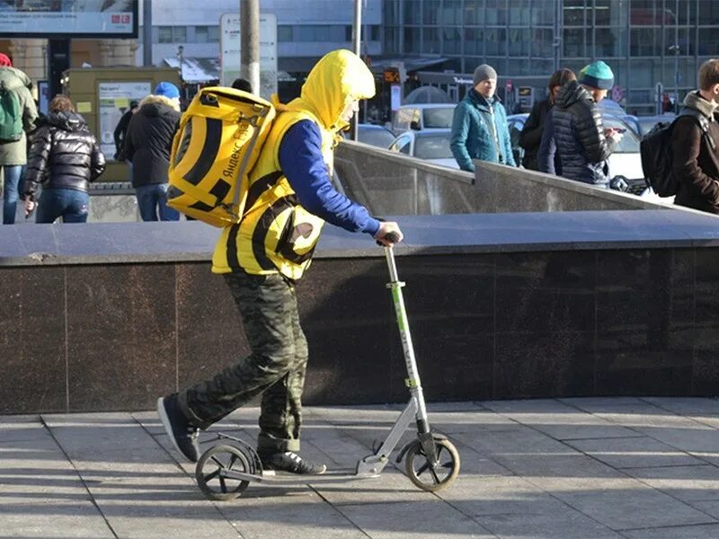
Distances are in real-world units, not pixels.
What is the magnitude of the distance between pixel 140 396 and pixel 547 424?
189cm

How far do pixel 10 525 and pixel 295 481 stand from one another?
1080 mm

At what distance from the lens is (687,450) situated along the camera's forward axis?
7.07 m

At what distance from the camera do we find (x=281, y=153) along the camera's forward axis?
19.7ft

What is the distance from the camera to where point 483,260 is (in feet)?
26.1

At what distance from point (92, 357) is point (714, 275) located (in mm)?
3053

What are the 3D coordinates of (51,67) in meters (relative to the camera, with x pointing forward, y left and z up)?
(29.48, 5.48, 3.59)

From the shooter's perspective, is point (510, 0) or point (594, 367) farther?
point (510, 0)

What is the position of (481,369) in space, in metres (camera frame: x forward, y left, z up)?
(8.05, -0.59, -0.49)

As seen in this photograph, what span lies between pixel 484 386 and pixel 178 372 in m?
1.50

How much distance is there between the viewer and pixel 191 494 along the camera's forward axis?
630cm

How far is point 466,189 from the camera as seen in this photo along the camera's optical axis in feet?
41.7

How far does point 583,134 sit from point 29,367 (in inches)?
180

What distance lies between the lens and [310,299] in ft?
25.6

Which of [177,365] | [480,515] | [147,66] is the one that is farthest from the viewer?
[147,66]

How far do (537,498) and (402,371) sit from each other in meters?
1.77

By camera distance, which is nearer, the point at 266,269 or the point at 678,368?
the point at 266,269

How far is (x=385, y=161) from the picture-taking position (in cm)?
1550

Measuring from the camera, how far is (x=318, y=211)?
591 centimetres

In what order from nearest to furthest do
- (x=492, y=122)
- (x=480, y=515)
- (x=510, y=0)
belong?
(x=480, y=515), (x=492, y=122), (x=510, y=0)

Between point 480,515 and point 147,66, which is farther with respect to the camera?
point 147,66

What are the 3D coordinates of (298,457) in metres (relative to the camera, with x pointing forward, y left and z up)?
(6.38, 0.23, -0.73)

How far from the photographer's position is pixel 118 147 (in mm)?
16344
